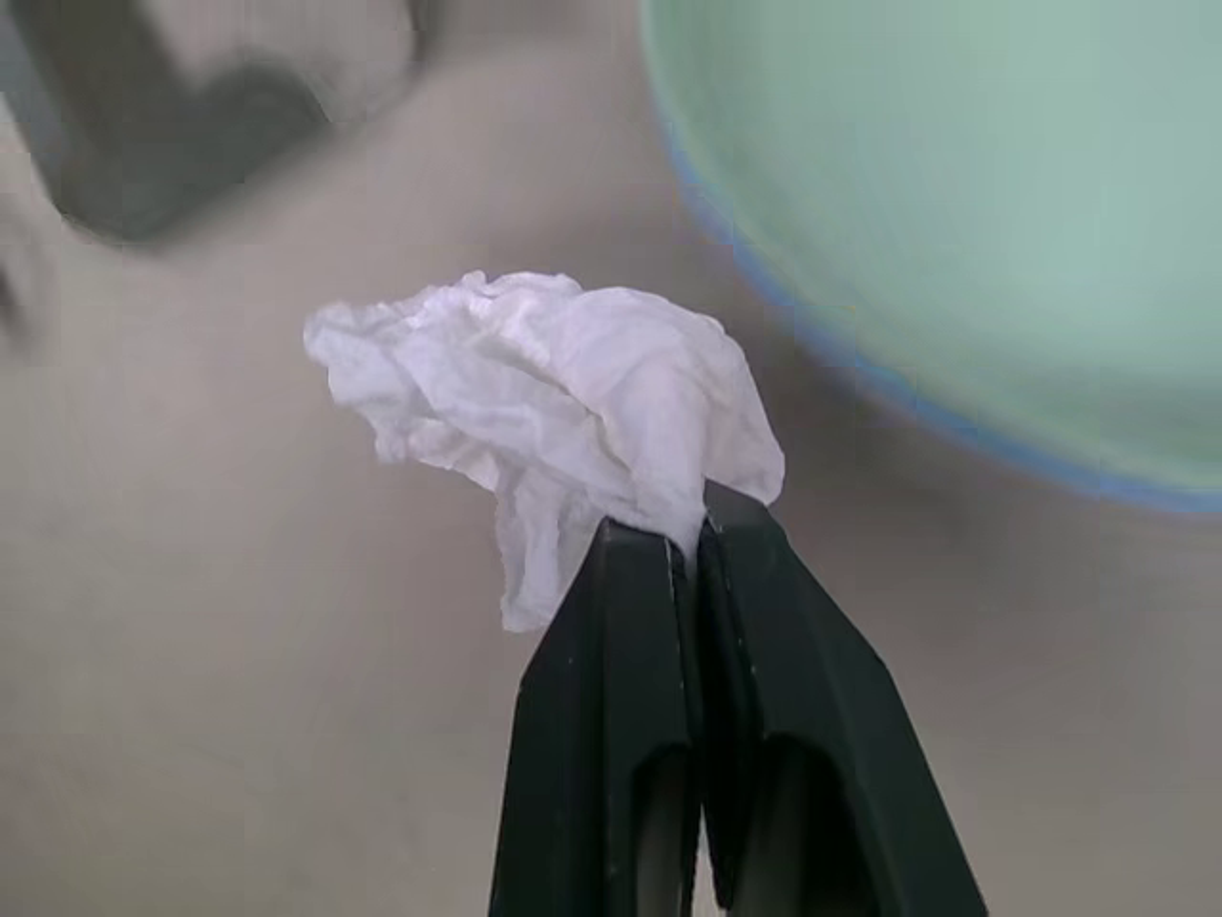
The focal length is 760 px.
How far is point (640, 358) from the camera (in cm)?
9.2
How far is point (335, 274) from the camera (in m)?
0.165
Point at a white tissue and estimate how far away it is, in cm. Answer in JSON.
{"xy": [592, 405], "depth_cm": 8.9}
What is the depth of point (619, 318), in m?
0.097
